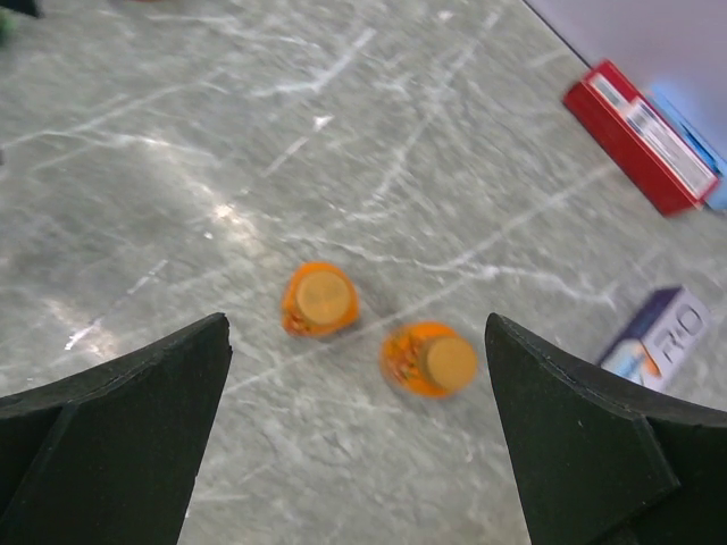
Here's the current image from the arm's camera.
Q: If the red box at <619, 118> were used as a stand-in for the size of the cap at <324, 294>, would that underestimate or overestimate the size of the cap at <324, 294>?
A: Overestimate.
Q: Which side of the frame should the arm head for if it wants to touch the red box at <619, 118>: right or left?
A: Right.
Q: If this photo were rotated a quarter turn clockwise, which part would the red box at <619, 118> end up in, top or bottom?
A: Bottom.
